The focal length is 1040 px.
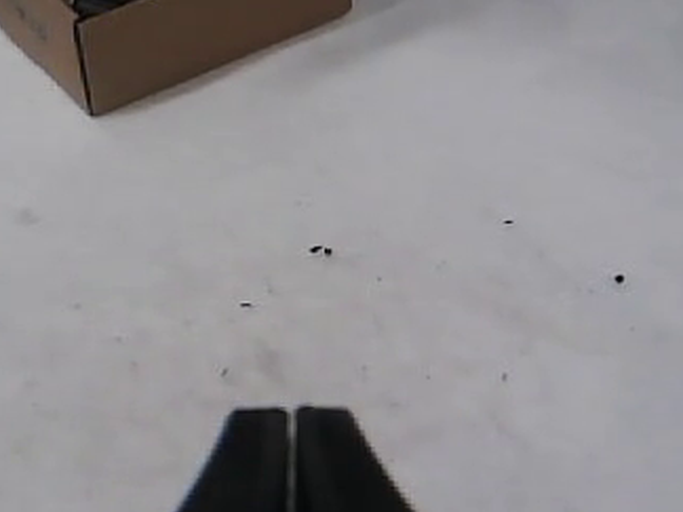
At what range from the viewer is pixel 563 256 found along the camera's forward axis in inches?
15.22

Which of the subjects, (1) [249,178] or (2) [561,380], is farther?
(1) [249,178]

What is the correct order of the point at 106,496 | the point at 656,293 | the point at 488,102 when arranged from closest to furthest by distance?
the point at 106,496 < the point at 656,293 < the point at 488,102

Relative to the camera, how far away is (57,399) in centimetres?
33.5

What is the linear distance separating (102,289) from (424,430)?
0.415ft

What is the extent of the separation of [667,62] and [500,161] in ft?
0.360

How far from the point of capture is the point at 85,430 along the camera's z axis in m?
0.327

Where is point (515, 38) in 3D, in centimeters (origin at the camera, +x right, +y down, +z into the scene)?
(8.2, -10.3, 49.4)

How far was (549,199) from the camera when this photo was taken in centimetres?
41.0

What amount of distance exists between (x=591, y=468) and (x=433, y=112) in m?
0.184

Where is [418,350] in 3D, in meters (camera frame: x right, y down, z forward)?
(0.026, 0.032, 0.352)

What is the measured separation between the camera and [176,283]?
1.227ft

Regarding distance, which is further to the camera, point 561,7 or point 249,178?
point 561,7

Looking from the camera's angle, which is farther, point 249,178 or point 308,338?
point 249,178

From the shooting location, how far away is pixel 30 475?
31.5 cm

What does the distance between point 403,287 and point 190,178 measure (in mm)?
103

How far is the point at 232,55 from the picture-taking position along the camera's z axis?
475 mm

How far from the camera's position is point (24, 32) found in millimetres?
470

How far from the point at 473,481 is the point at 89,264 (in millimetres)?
160

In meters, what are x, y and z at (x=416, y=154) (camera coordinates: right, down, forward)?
(0.031, -0.042, 0.430)

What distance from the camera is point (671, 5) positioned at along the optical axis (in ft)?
1.693

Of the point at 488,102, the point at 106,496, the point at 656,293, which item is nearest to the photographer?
the point at 106,496

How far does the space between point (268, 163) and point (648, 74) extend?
17.9cm
